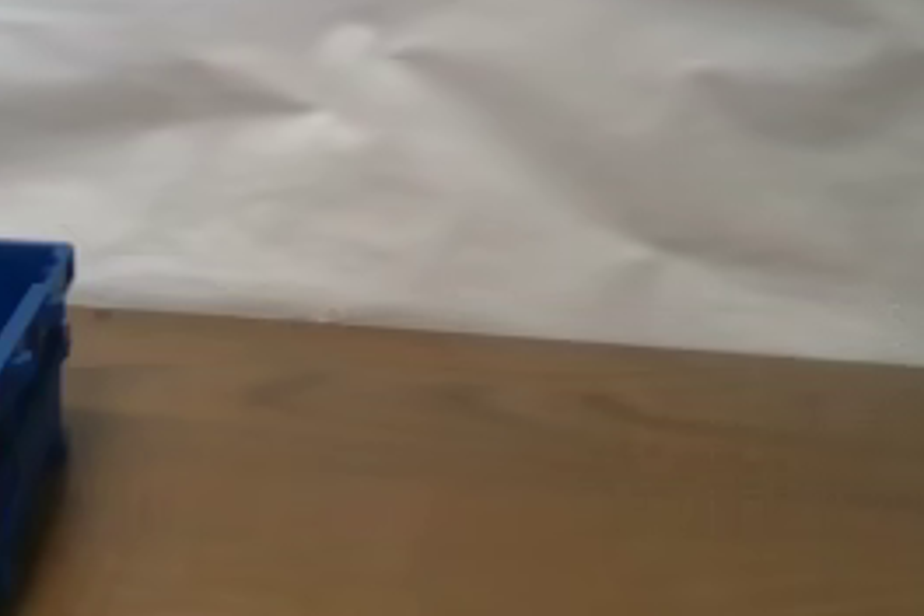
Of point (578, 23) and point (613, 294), point (613, 294) is lower.
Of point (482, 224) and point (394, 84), point (482, 224) is lower.
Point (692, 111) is 12.4 cm above the tabletop.
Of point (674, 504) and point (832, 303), point (832, 303) is higher.
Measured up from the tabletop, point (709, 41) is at 15.7 cm.
